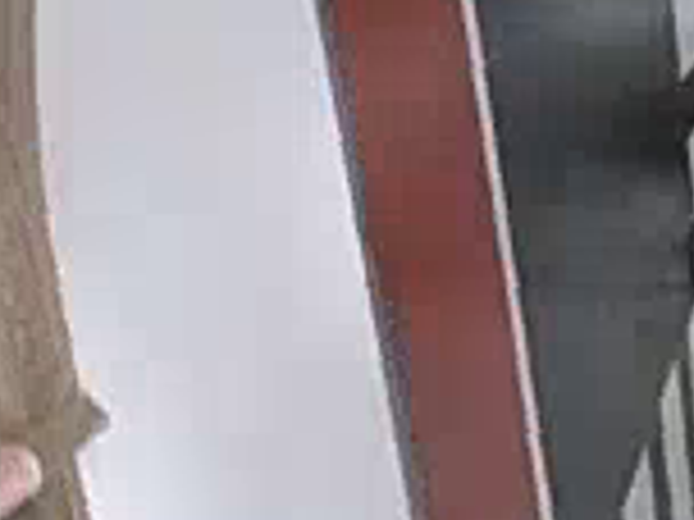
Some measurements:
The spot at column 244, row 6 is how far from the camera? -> 43.7 cm.
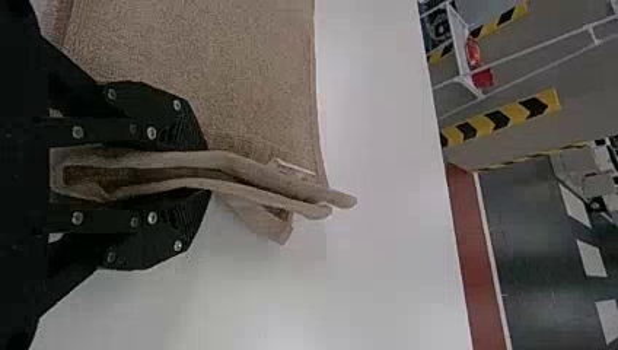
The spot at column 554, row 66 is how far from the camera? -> 169.1 cm.
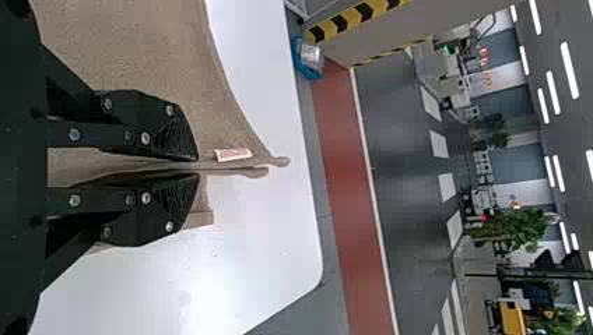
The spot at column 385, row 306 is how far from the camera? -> 285.4 cm.
